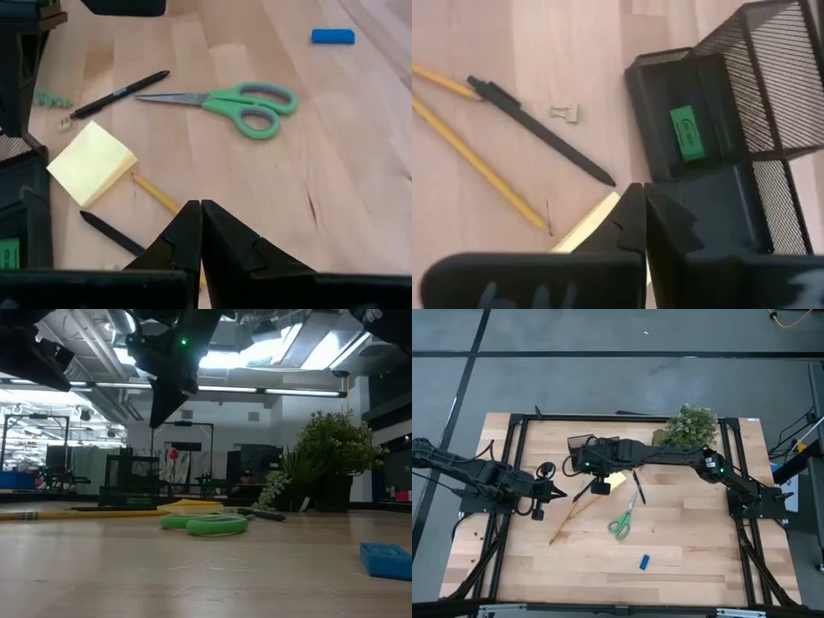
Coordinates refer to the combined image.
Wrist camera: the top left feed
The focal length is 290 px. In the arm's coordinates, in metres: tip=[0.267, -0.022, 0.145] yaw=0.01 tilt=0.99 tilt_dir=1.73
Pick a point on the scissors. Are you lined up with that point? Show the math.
Scissors: at (232, 101)
Going straight down, the gripper lands at: (227, 297)
Gap right in the image ~ 0.027 m
Gap up in the image ~ 0.203 m
Image right, in the arm's axes = (cos(yaw), sin(yaw)) = (cos(0.01), sin(0.01)) = (1.000, 0.010)
Image up, in the arm's axes = (-sin(yaw), cos(yaw)) = (-0.010, 1.000)
Move = gap right * image right + gap up * image up = 0.027 * (1.000, 0.010) + 0.203 * (-0.010, 1.000) = (0.025, 0.203) m
Target = tip + move = (0.267, -0.022) + (0.025, 0.203) = (0.292, 0.181) m
Length of the move = sqrt(0.025**2 + 0.203**2) = 0.205 m
Lined up (within 0.02 m)? 0.205 >= 0.02, so no
